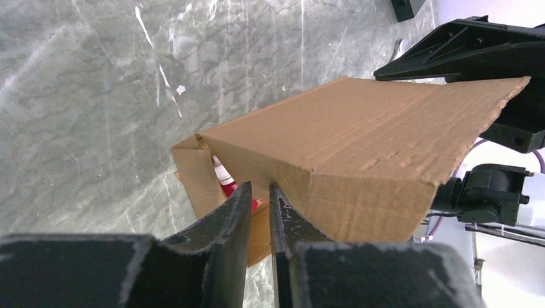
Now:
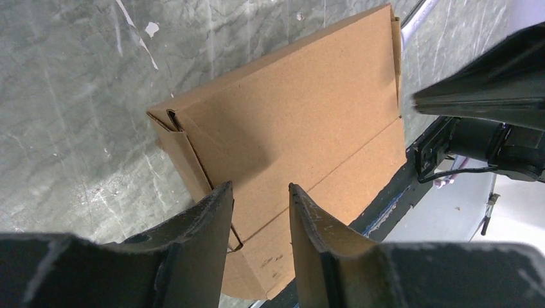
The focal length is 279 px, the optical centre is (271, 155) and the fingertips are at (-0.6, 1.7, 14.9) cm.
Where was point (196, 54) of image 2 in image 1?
[210, 109]
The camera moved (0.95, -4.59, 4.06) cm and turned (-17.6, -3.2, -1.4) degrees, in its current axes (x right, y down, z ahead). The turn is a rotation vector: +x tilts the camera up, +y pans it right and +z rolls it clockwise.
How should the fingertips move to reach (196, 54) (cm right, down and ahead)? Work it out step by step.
Match in image 1: (210, 109)
Lens distortion: small
Corrected for the turn = (210, 109) rotated by (17.6, 3.2, 1.4) degrees = (223, 13)
Shift in y = 13 - 54 = -41 px
Pixels from centre = 13 - 155 = -142 px
Depth = (focal length * move down - pixels from centre * move ahead) / shift = (279 * (-4.59) - (-142) * 4.06) / (-41) = (-1280.61 - (-576.52)) / (-41) = -704.09 / (-41) = 17.2 cm
Right of the camera = (x - centre x) * depth / focal length = (196 - 271) * 17.2 / 279 = -4.6 cm
Down from the camera = (y - centre y) * depth / focal length = (54 - 155) * 17.2 / 279 = -6.2 cm
Offset = (right, down, depth) - fingertips = (-4.6, -6.2, 17.2) - (-0.6, 1.7, 14.9) = (-4.0, -7.9, 2.3) cm
Between the fingers? no
